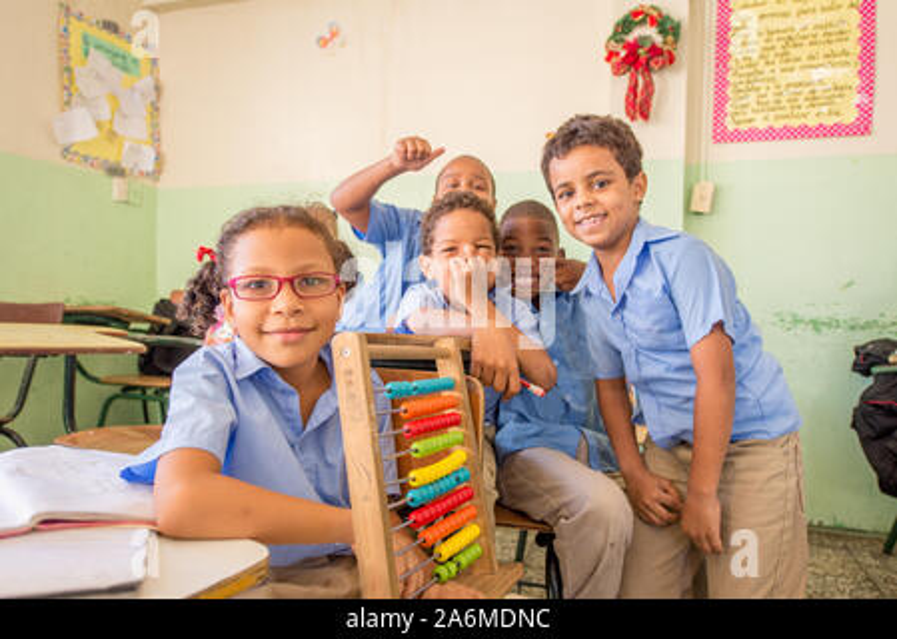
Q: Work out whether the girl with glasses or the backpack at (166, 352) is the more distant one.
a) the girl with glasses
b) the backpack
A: b
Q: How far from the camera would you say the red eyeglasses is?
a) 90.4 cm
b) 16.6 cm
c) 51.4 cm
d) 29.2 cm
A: a
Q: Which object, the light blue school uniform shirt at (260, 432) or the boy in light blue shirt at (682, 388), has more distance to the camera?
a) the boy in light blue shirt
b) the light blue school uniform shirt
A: a
